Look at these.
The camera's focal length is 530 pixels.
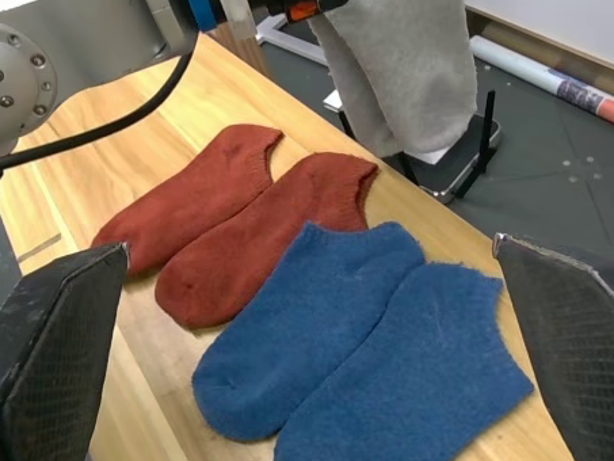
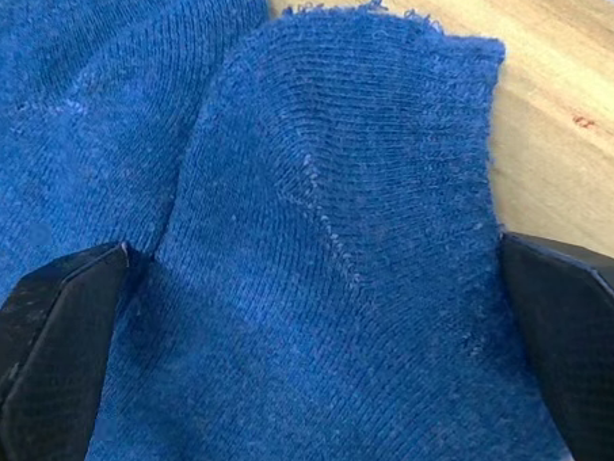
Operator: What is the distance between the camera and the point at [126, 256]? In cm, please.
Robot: The depth is 9.6 centimeters.
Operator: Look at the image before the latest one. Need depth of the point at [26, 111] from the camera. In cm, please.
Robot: It's about 21.3 centimeters away.
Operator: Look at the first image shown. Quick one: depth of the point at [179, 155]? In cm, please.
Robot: 49.3 centimeters or so.
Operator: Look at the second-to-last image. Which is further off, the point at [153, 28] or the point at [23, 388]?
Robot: The point at [153, 28].
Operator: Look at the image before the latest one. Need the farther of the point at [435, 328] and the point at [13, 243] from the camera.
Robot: The more distant is the point at [13, 243].
